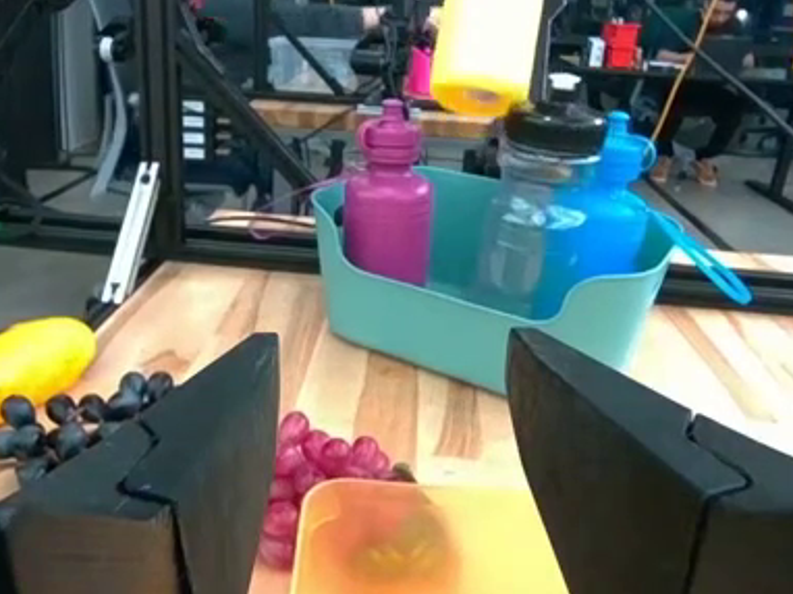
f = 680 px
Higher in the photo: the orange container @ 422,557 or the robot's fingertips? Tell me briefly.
In the photo, the robot's fingertips appear higher than the orange container @ 422,557.
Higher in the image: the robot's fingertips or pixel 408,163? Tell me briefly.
Pixel 408,163 is higher in the image.
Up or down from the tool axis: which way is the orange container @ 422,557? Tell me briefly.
The gripper should go down.
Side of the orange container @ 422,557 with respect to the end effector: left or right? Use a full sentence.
Aligning the TCP with the orange container @ 422,557 requires a shift to the right.
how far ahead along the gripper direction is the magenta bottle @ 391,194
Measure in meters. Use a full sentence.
The along-axis distance from the fingertips to the magenta bottle @ 391,194 works out to 0.411 m.
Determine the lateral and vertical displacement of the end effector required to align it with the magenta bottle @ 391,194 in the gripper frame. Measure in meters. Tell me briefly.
The gripper should go 0.026 m right and 0.087 m down.
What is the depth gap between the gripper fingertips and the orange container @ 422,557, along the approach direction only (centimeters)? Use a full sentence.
Moving straight along its axis, the tool tip reaches the level of the orange container @ 422,557 after 15.2 cm.
